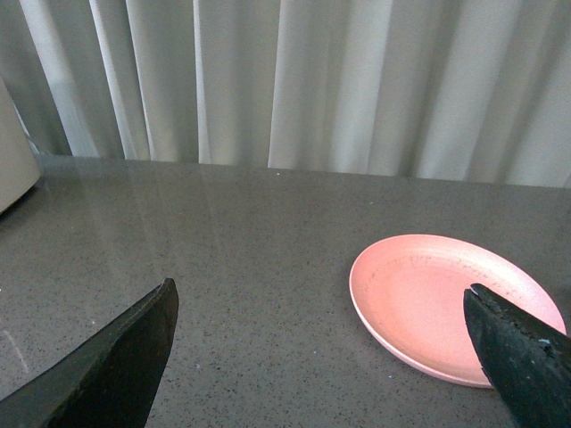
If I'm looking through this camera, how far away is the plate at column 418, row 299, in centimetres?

42.3 cm

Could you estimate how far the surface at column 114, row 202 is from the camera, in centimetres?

63.7 cm

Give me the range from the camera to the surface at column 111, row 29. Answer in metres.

0.629 m

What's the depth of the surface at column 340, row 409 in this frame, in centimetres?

31.3 cm

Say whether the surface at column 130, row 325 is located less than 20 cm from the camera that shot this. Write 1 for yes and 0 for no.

1

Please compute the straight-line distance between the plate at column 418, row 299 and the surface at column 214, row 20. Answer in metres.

0.542 m

